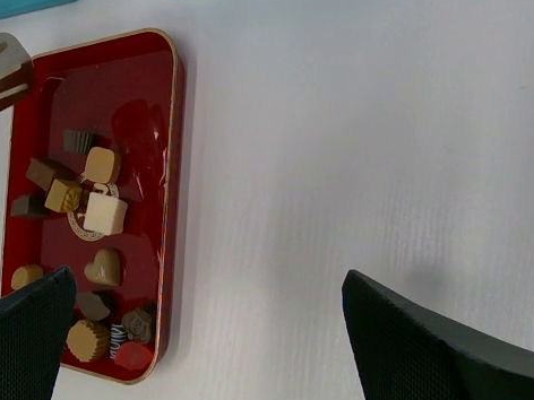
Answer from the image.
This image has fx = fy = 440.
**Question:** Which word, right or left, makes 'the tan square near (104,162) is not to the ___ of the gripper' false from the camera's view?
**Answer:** Left

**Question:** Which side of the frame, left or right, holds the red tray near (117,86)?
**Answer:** Left

